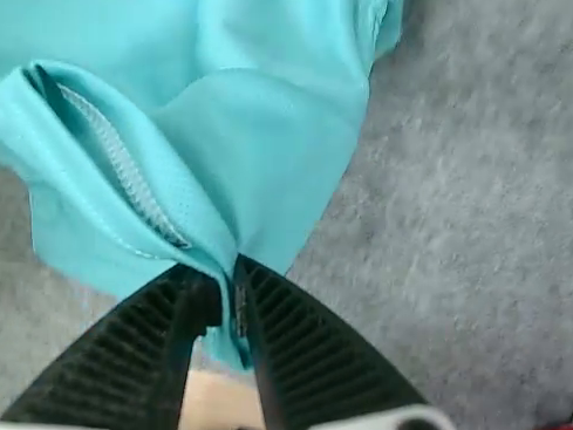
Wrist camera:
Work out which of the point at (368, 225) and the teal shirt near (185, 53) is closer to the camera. the teal shirt near (185, 53)
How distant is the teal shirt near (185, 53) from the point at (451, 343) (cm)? approx. 19.3 centimeters
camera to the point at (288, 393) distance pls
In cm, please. approx. 9.1 centimeters
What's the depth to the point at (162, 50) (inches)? approx. 8.2 inches
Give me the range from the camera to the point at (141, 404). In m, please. approx. 0.085 meters
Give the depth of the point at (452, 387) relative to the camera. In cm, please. approx. 28.9 centimeters
